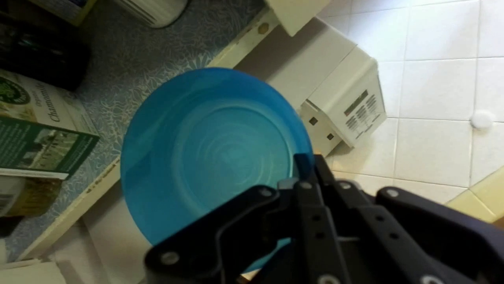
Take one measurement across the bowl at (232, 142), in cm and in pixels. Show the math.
Actual size ~ 10.8 cm
Edge pixels: (121, 181), (289, 104)
Size in the image = sqrt((289 - 121)**2 + (181 - 104)**2) = 185 px
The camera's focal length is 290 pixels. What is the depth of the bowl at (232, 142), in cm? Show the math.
Distance from the camera = focal length * actual size / size in the image = 290 * 10.8 / 185 = 16.9 cm
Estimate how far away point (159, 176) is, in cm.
17.9
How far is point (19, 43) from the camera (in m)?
0.286
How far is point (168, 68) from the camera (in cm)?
28.5
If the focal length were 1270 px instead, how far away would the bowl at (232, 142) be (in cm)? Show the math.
Distance from the camera = focal length * actual size / size in the image = 1270 * 10.8 / 185 = 74.1 cm
